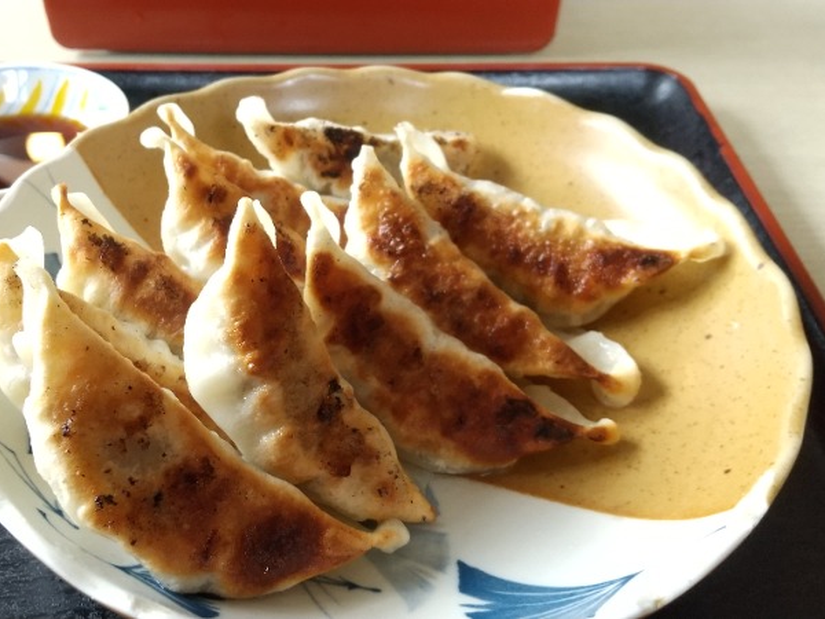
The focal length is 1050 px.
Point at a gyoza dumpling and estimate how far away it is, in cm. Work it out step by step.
Location: (164, 469)
Edge pixels: (18, 351), (301, 579)
Size in pixels = √((301 − 18)² + (579 − 351)²) = 363 px
Physical size ≈ 7.8 cm
Depth = focal length × physical size ÷ size in pixels = 1050 × 7.8 ÷ 363 = 22.6 cm
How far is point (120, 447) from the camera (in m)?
0.225
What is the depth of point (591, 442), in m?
0.268
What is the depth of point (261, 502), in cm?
23.0
